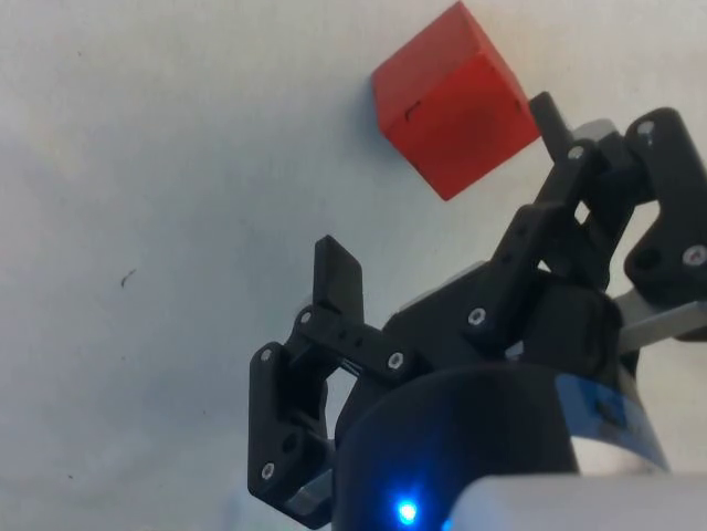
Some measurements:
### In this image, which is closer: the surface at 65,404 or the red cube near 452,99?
the red cube near 452,99

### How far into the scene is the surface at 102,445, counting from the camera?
0.487 m

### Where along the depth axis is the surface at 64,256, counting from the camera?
0.370 m

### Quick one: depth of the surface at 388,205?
0.356 m

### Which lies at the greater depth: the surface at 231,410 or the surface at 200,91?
the surface at 231,410

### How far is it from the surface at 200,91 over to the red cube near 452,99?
0.119 m

